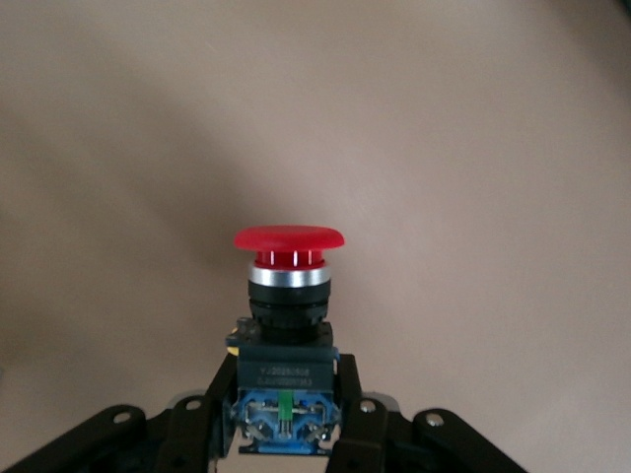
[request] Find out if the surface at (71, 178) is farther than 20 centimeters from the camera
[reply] yes
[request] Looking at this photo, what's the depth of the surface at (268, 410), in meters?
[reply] Roughly 0.130 meters from the viewpoint.
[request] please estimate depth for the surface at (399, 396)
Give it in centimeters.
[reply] Estimated at 35.0 centimeters.
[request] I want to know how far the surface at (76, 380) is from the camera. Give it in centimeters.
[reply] Somewhere near 33.8 centimeters.
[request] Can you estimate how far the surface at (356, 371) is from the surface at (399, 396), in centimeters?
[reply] Just about 23.5 centimeters.
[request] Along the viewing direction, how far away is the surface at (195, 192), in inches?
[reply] About 12.7 inches from the camera.
